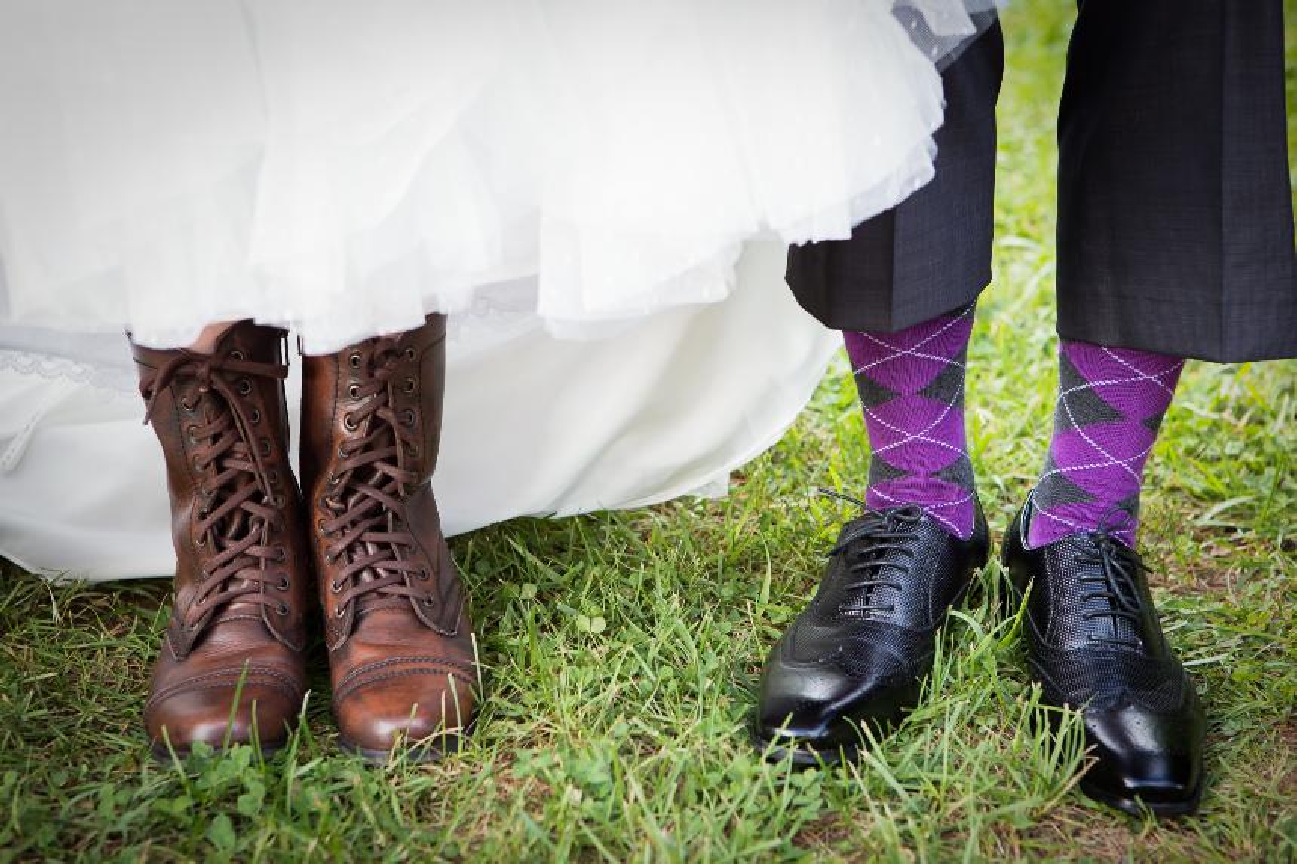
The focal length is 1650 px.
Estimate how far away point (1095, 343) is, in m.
1.088
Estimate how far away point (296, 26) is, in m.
0.919
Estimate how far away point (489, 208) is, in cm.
91.2
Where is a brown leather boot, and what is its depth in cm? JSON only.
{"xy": [386, 545], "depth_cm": 107.9}
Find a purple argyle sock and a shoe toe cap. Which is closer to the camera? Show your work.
Purple argyle sock: pixel (916, 418), depth ≈ 111.6 cm
Shoe toe cap: pixel (828, 703), depth ≈ 100.9 cm
Compare the depths: 100.9 < 111.6
Closer to the camera: shoe toe cap
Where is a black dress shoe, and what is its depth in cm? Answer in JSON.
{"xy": [1109, 667], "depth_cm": 103.1}
